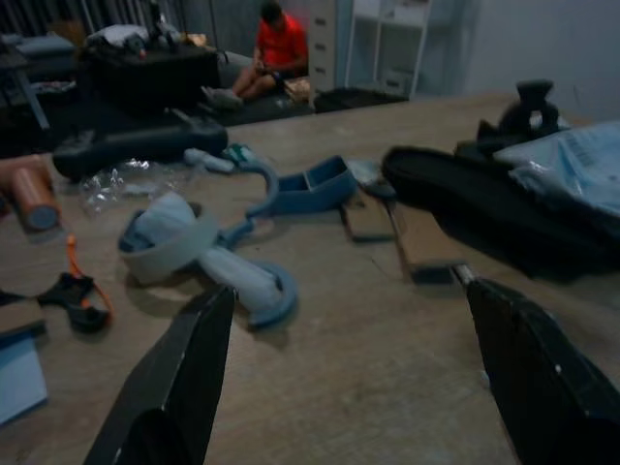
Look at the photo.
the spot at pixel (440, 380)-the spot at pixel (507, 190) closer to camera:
spot at pixel (440, 380)
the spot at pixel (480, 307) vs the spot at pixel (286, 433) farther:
spot at pixel (286, 433)
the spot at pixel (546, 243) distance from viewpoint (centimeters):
31.2
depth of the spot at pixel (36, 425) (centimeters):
22.1
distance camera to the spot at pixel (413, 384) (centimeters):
23.9
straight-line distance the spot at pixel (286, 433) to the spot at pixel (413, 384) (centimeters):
8.1
